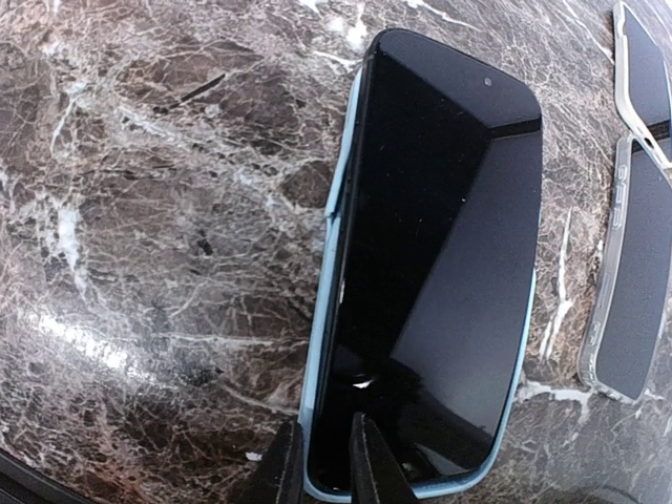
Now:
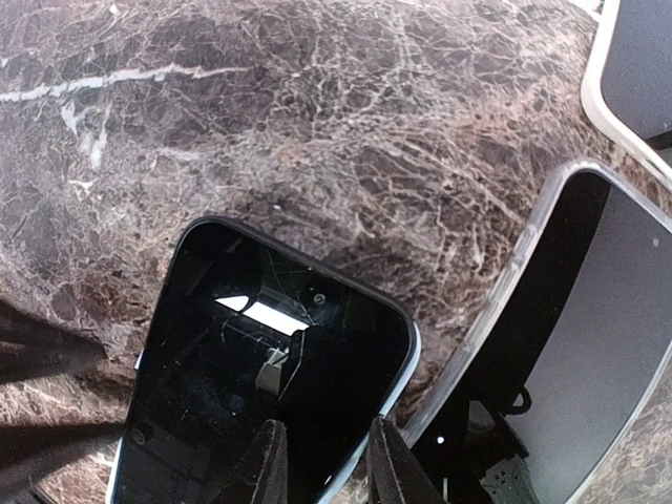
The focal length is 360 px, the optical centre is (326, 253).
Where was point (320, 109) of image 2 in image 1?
[526, 74]
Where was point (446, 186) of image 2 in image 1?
[582, 135]
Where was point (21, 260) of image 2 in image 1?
[206, 130]
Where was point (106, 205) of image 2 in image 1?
hidden
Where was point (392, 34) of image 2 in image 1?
[543, 43]
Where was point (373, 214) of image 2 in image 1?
[560, 142]
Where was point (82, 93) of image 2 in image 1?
out of view
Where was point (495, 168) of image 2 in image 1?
[595, 130]
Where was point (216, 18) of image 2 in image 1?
out of view
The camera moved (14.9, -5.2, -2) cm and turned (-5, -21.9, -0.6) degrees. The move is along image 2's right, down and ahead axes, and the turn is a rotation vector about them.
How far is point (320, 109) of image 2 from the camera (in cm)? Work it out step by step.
Match in image 1: (526, 74)
Lens distortion: too large to triangulate
Estimated depth: about 11.0 cm
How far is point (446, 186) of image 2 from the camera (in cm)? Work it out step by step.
Match in image 1: (582, 135)
Lens distortion: too large to triangulate
Estimated depth: about 10.6 cm
